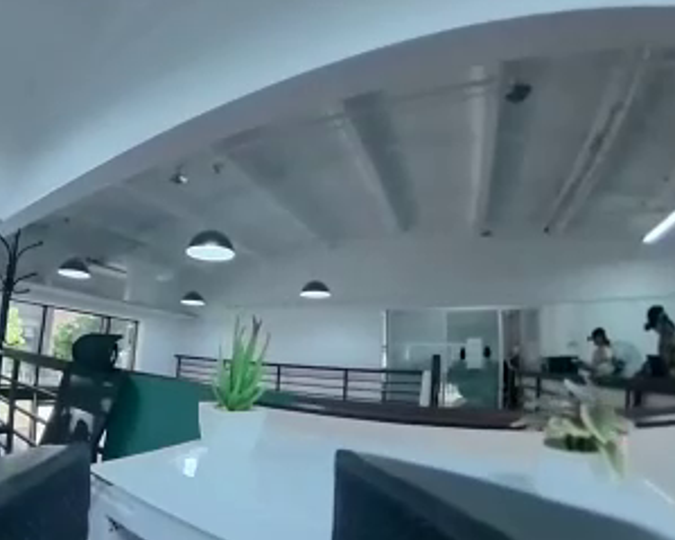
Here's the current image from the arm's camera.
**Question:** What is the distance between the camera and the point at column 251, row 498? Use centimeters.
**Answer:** 21.2 centimeters.

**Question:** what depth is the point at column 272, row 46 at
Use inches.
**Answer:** Estimated at 52.1 inches.

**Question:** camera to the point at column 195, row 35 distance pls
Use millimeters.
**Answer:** Roughly 1569 millimeters from the viewpoint.

